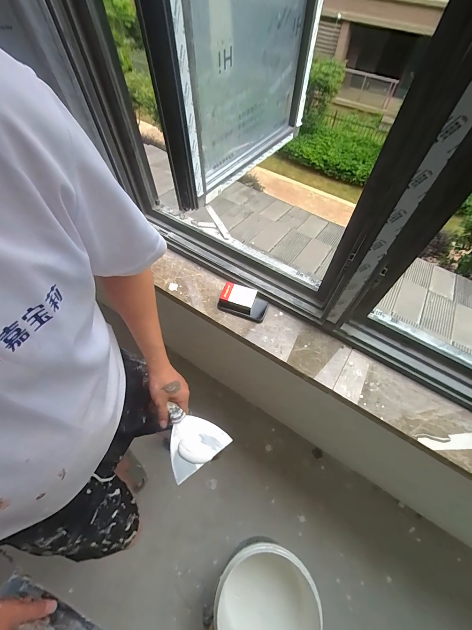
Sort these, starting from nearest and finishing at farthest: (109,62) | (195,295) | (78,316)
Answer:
(78,316), (109,62), (195,295)

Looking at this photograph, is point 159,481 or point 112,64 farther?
point 159,481

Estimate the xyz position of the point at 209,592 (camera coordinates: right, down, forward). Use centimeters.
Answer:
(-9.7, 103.2, 102.3)

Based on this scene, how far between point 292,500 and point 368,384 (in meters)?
0.817

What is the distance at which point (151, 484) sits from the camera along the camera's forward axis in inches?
49.26

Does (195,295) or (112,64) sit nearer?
(112,64)

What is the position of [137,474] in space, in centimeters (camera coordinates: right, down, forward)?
(-41.2, 66.4, 114.6)

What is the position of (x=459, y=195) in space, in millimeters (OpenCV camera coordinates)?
(305, -162, 376)

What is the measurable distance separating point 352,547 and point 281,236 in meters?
1.496

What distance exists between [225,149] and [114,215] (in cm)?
64.9

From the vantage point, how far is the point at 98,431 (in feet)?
1.187

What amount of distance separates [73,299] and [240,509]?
1256 millimetres

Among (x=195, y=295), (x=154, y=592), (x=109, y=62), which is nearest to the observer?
(x=109, y=62)

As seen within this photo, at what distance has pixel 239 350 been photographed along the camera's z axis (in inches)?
54.80

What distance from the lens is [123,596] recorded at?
3.394ft

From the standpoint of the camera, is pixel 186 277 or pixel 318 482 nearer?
pixel 186 277

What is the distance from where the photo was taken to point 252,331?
2.348ft

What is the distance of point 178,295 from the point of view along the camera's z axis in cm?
77.7

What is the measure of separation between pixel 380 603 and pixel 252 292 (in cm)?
126.1

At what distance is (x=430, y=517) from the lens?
111.8cm

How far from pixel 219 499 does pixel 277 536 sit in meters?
0.270

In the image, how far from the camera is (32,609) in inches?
16.49

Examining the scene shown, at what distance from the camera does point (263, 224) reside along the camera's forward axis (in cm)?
173.3
